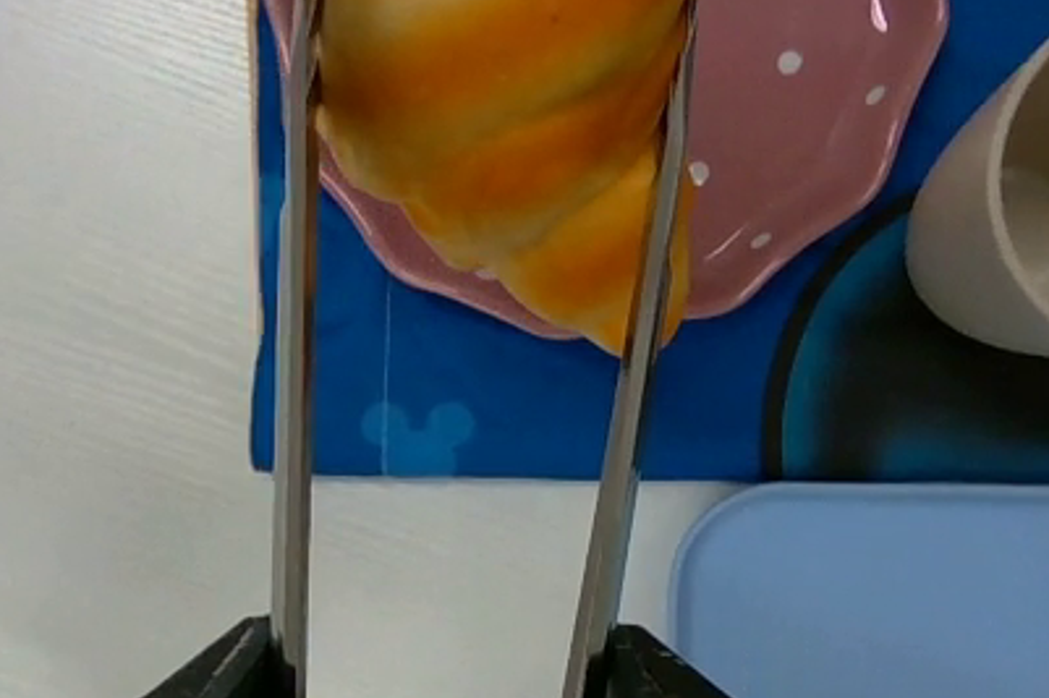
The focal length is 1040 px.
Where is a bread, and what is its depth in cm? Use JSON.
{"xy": [503, 30], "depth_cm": 16.0}
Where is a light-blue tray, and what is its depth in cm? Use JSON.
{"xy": [1037, 660], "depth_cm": 32.3}
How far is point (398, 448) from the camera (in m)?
0.333
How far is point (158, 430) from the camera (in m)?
0.355
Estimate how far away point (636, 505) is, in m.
0.335
